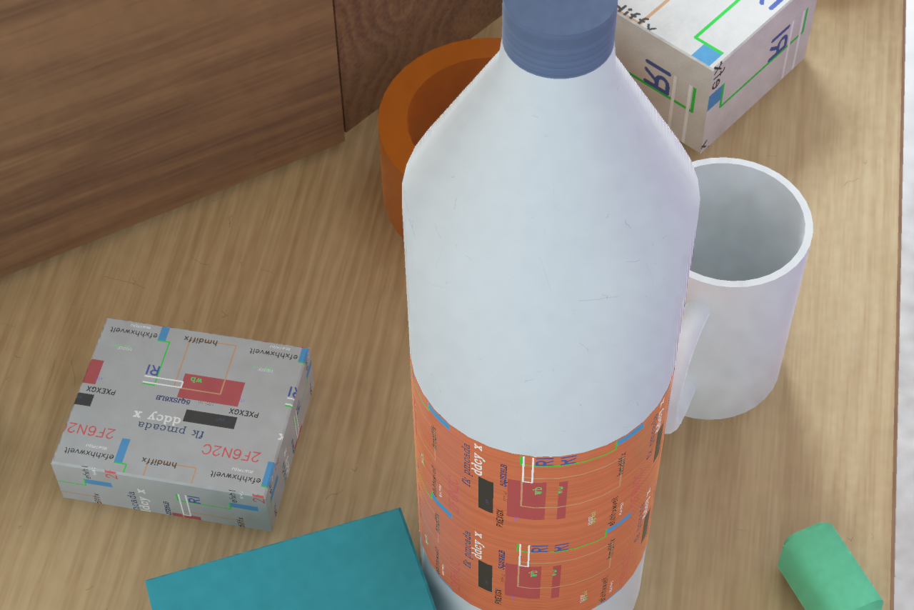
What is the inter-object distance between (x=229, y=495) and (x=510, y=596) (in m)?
0.131

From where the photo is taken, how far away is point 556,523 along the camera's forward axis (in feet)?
1.927

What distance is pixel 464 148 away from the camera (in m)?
0.486

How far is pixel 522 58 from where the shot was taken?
1.501ft

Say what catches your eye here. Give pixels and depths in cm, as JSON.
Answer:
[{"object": "bottle", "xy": [544, 318], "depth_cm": 49.4}, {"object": "mug", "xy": [738, 313], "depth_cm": 68.4}]

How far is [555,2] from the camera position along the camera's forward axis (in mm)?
452

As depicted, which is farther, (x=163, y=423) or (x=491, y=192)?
(x=163, y=423)

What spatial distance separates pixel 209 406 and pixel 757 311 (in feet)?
0.737

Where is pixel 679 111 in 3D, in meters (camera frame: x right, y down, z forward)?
(0.105, -0.091, 0.825)

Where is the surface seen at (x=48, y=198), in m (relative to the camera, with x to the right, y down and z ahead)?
(-0.179, -0.047, 0.768)

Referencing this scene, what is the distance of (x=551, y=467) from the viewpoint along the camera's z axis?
0.558m

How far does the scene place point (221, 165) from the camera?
2.649 feet

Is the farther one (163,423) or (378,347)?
(378,347)

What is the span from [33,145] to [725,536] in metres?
0.332

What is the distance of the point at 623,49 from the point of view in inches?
32.49

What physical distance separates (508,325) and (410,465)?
24.3 cm

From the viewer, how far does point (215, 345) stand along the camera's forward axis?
736 millimetres

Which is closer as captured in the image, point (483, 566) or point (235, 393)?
point (483, 566)
